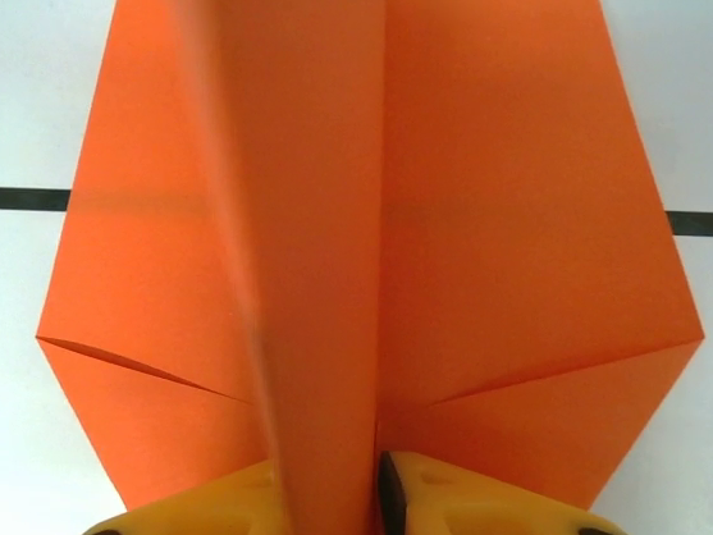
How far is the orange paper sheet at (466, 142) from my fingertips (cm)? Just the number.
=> 6.2
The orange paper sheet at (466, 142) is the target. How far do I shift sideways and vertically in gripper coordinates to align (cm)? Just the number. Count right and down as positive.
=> [1.9, -5.8]
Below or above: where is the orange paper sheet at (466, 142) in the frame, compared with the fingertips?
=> above
